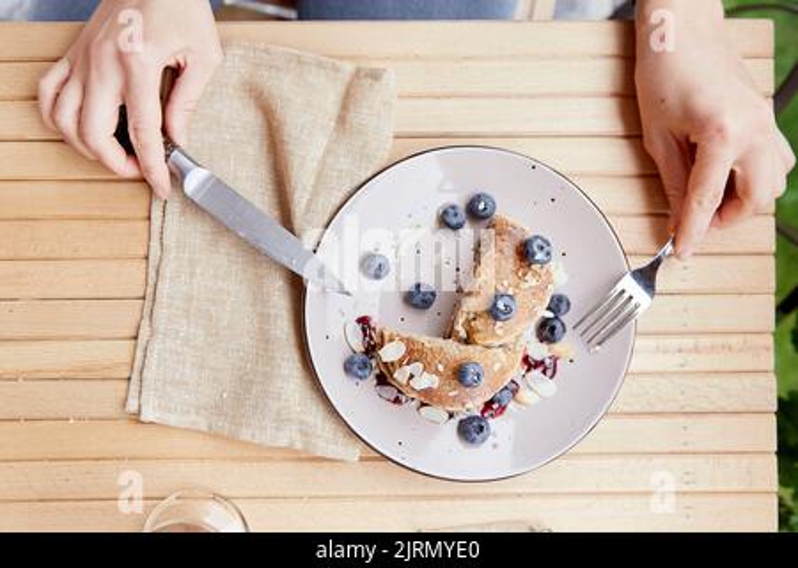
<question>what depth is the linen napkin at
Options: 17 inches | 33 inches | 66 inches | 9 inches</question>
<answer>33 inches</answer>
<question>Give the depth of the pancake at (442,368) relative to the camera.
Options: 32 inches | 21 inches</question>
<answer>32 inches</answer>
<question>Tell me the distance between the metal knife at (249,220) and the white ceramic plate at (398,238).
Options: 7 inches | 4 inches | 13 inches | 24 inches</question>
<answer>4 inches</answer>
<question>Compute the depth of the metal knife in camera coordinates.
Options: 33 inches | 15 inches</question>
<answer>33 inches</answer>
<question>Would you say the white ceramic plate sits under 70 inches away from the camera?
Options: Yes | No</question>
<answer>Yes</answer>
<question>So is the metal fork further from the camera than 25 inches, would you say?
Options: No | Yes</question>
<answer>Yes</answer>
